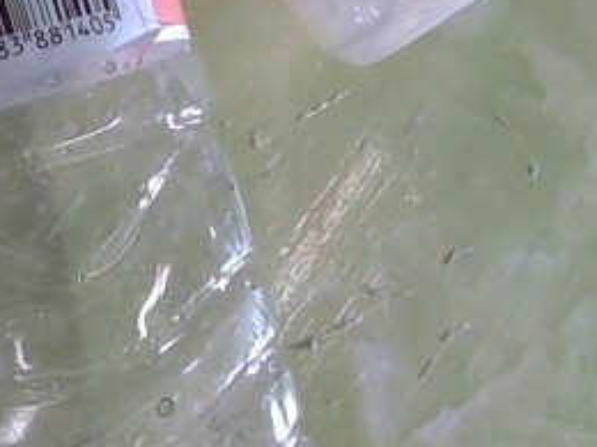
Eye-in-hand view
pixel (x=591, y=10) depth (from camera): 23 cm
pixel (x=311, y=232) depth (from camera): 20 cm
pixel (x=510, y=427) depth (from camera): 23 cm
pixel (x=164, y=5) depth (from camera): 13 cm
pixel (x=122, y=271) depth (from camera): 18 cm
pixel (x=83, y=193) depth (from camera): 18 cm
